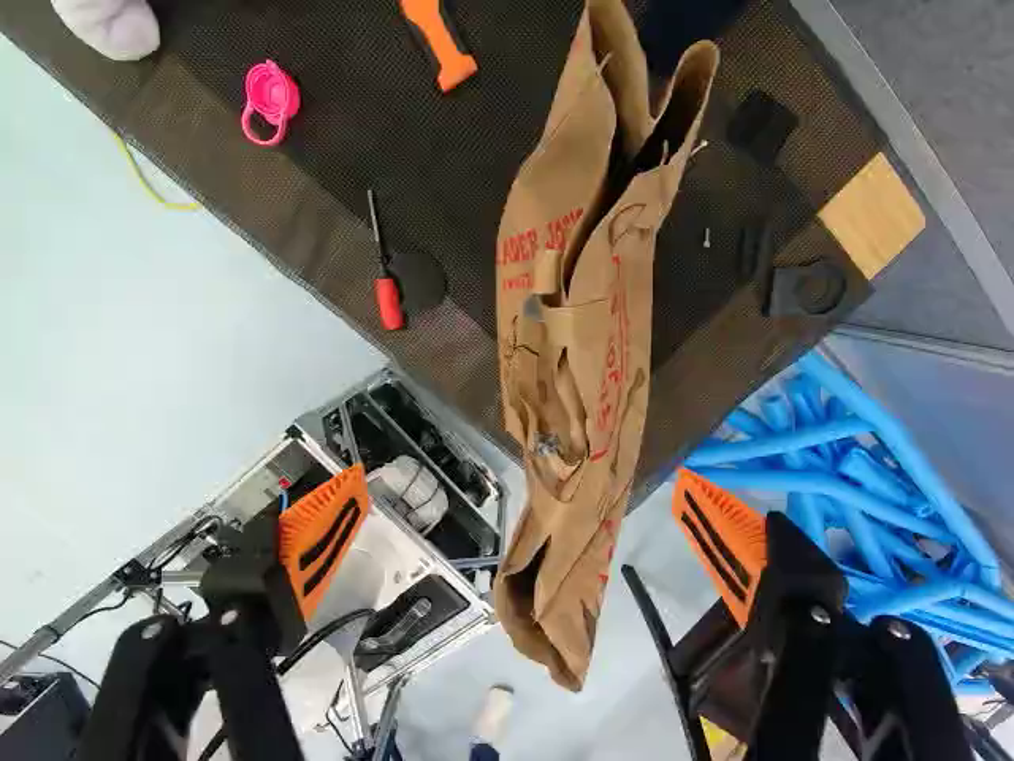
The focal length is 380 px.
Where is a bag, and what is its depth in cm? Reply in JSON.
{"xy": [558, 325], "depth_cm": 20.3}
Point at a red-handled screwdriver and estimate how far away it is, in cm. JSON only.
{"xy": [385, 286], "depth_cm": 47.2}
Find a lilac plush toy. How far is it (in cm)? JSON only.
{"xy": [118, 27], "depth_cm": 34.7}
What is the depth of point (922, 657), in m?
0.091
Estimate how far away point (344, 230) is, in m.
0.472
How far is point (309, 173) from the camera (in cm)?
45.1
